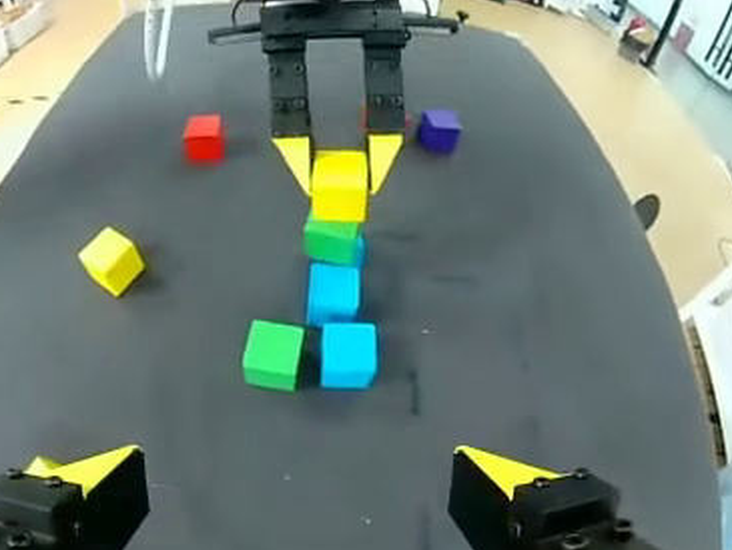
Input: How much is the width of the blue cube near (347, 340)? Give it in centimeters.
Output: 3.1
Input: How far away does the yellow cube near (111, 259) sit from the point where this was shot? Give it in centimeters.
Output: 25.8
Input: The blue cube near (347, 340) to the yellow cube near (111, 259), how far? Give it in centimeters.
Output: 16.2
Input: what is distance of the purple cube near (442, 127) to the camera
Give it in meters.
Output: 0.354
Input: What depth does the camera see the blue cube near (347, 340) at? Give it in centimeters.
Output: 24.1
